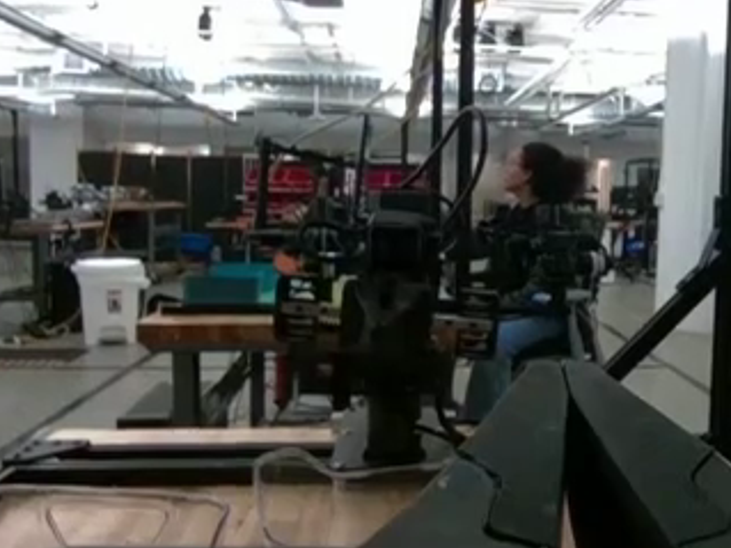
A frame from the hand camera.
estimated depth of pixel (690, 53) (m): 4.73
3D dist pixel (690, 53) to pixel (40, 251) (m): 4.79
sensor-to-pixel (645, 28) distance (m): 5.23
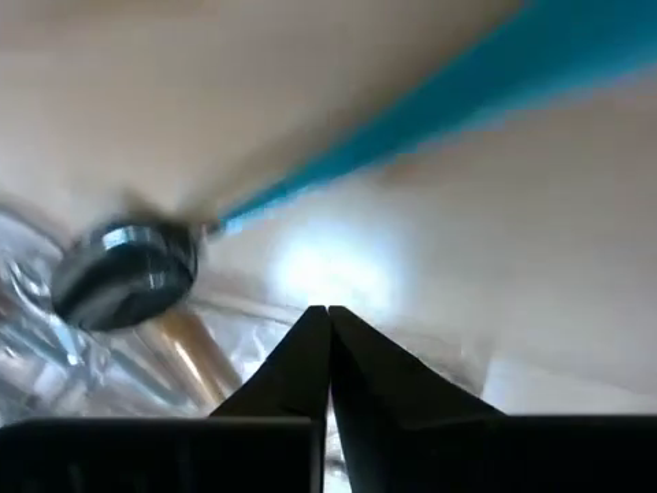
estimated depth of pixel (545, 332) (m): 0.12
3D dist pixel (556, 236) to pixel (422, 156) (m): 0.03
sensor-to-pixel (637, 430) distance (m): 0.04
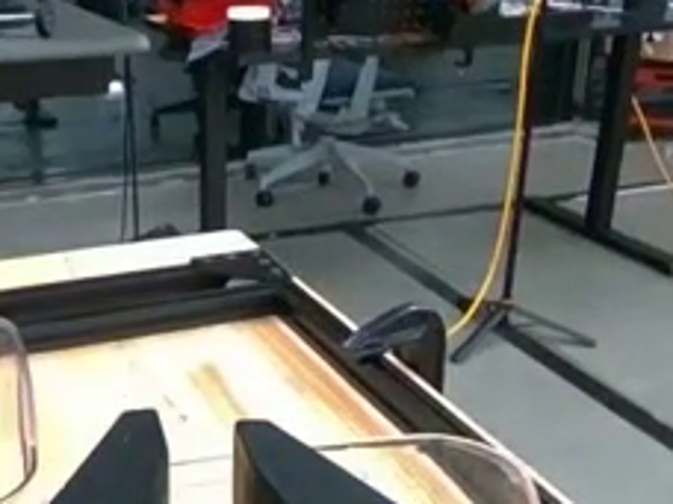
estimated depth of pixel (556, 257) (m): 3.30
3D dist pixel (559, 478) to pixel (214, 25) (m): 1.38
sensor-to-pixel (559, 478) distance (m): 2.12
